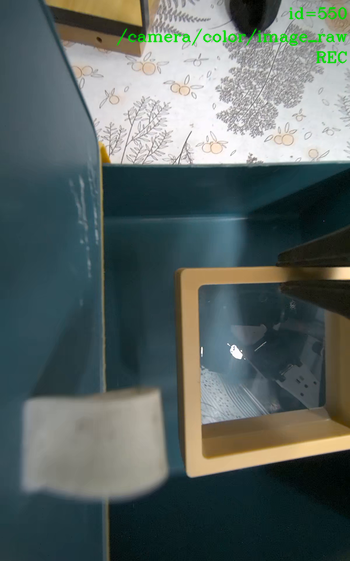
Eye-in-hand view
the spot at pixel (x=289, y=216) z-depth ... 0.160 m
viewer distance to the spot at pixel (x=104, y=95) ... 0.168 m
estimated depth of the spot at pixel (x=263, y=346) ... 0.146 m
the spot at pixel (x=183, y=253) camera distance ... 0.151 m
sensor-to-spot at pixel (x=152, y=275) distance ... 0.148 m
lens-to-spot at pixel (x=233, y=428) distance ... 0.095 m
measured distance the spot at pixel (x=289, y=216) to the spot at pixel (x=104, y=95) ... 0.179 m
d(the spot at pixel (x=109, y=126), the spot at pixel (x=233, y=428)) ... 0.226 m
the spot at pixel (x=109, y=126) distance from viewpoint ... 0.165 m
